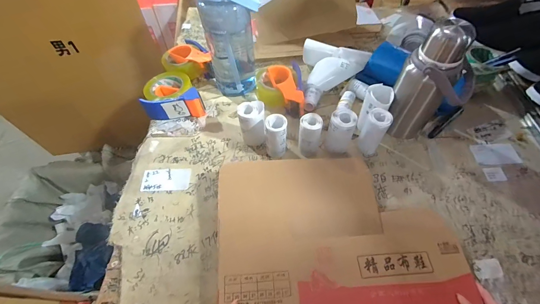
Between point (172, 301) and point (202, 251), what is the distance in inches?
3.42

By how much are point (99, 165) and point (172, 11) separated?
796mm

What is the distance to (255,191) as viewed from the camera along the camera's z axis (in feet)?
1.465

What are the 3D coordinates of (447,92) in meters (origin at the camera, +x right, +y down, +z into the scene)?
(0.312, -0.105, 0.444)

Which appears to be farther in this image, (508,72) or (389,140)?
(508,72)

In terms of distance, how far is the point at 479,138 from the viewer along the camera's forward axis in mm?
588

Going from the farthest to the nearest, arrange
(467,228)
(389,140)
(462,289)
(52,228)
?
1. (52,228)
2. (389,140)
3. (467,228)
4. (462,289)

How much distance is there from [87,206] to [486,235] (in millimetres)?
1109

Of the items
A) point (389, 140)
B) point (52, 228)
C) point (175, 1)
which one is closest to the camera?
point (389, 140)

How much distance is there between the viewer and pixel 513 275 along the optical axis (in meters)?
0.450

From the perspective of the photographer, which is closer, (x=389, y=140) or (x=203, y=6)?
(x=203, y=6)

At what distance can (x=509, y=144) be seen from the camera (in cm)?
58.4

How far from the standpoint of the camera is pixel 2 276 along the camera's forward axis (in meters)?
0.687

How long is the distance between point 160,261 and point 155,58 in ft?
1.919

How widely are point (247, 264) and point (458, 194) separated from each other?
1.455 feet

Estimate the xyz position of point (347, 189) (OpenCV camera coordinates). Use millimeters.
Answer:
(147, 70, 478)

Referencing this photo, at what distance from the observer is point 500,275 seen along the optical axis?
1.475ft

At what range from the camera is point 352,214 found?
1.505 ft

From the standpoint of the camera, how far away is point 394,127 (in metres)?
0.584

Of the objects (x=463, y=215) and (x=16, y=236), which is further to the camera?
(x=16, y=236)

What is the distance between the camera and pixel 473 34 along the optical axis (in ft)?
1.341

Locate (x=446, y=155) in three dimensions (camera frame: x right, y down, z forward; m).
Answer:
(0.391, 0.008, 0.560)

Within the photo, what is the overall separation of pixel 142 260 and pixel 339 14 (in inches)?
31.62
